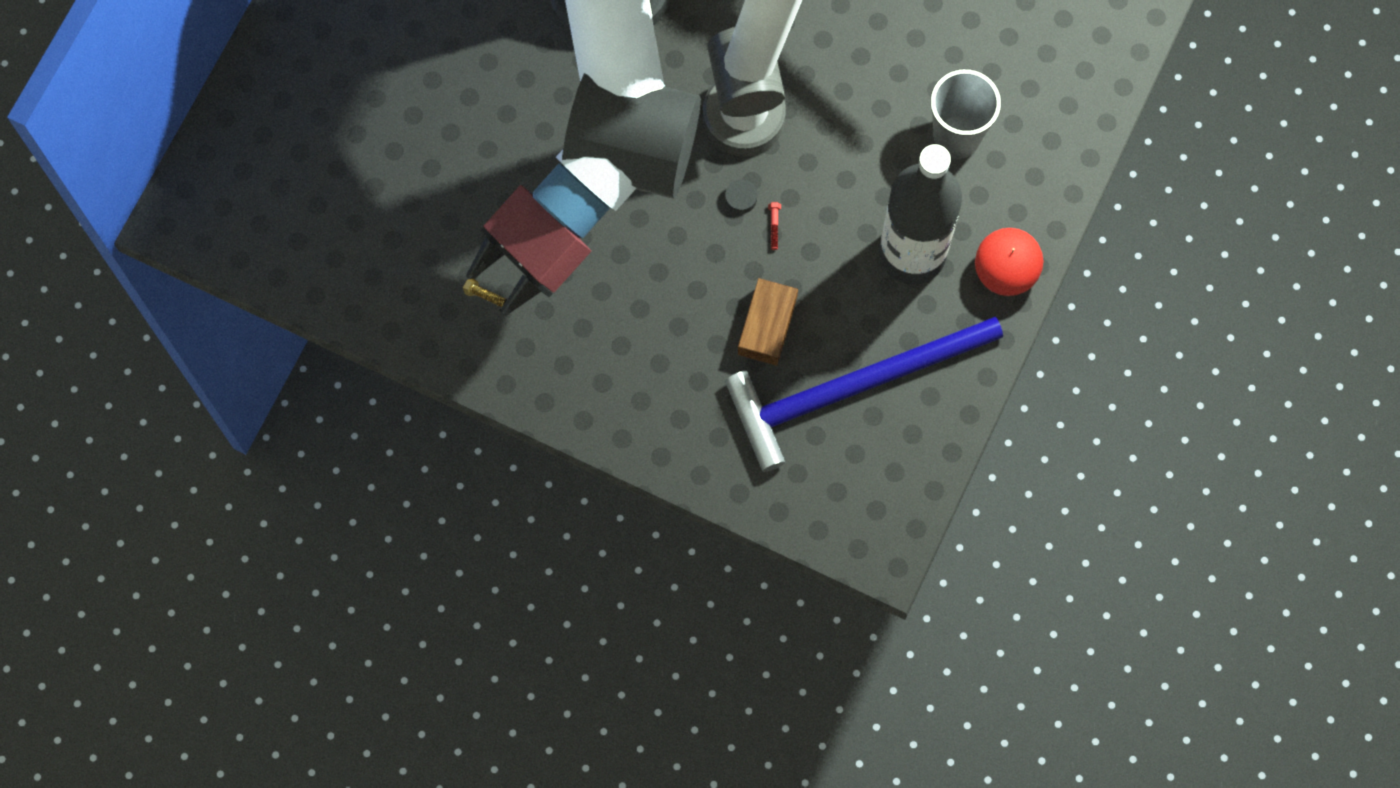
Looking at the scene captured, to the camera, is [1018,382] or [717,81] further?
[1018,382]

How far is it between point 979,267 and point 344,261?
71.0 centimetres

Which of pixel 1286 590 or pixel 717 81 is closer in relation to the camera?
pixel 717 81

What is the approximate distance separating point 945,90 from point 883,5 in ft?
0.560

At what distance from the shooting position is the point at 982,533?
3899mm

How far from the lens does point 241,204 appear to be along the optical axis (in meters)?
3.040

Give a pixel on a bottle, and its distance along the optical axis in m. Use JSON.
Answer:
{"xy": [920, 219], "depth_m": 2.822}

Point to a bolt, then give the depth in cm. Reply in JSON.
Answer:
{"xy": [774, 224], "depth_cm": 302.3}

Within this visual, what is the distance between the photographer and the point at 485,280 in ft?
9.894

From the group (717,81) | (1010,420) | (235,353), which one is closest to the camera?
(717,81)

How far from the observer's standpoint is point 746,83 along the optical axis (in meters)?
2.887

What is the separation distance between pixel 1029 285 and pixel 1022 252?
0.040 meters

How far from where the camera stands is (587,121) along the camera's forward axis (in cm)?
272.2

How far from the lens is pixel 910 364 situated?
9.725ft

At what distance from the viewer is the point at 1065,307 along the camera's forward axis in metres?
3.990

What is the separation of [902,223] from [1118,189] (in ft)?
4.178

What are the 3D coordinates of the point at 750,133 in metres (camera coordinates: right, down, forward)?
(0.057, -0.293, 3.025)

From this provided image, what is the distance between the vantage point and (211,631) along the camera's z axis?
386.2cm

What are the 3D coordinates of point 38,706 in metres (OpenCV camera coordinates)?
(-0.942, 0.445, 3.833)
